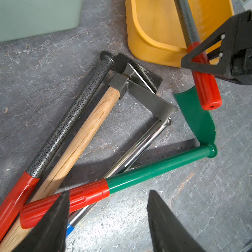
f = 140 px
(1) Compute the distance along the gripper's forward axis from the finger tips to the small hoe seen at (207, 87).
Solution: 147 millimeters.
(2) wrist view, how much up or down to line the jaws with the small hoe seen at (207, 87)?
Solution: 37 millimeters up.
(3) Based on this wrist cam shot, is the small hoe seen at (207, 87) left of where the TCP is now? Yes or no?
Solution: No.
